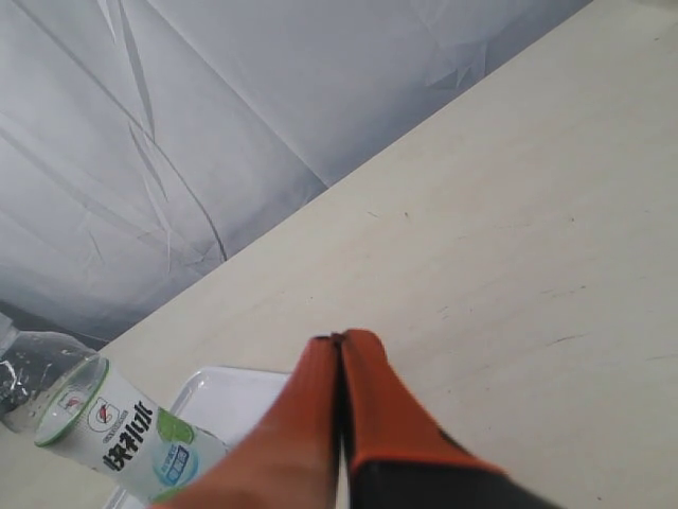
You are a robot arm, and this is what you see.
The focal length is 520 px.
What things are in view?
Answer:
Bottle, white tray, table, plastic sheet, gripper
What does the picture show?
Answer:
A clear bottle with a green and white label lies by a white tray on a pale wooden table, with a reddish gripper in front and a whitish sheet behind.
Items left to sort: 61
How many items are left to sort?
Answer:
61 items
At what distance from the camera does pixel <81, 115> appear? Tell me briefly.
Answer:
Around 73.0cm.
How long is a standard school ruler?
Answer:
A standard school ruler is about 30 centimetres long.
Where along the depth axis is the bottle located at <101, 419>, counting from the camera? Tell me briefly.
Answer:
Roughly 33.9cm from the viewpoint.
